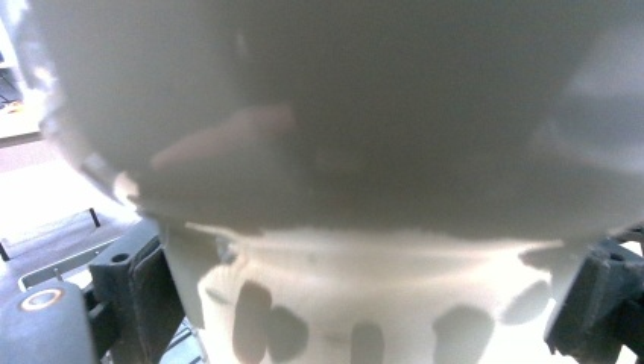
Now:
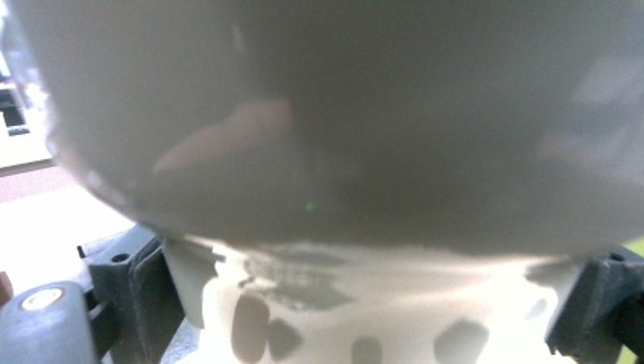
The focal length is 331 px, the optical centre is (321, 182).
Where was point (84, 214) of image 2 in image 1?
[2, 205]
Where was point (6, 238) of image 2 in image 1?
out of view
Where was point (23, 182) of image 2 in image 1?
out of view
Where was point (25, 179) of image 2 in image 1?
out of view
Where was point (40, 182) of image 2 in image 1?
out of view
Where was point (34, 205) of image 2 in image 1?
out of view
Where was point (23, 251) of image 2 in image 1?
out of view
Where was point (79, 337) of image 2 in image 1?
on the gripper
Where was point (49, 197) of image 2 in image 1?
out of view
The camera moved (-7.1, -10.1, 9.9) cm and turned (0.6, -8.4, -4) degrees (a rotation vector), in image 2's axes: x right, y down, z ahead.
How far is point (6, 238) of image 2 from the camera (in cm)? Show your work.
In image 1: out of view, so can't triangulate
Estimated depth ≈ 110.0 cm
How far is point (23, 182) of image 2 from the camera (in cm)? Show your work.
In image 1: out of view, so can't triangulate
Estimated depth ≈ 109.0 cm
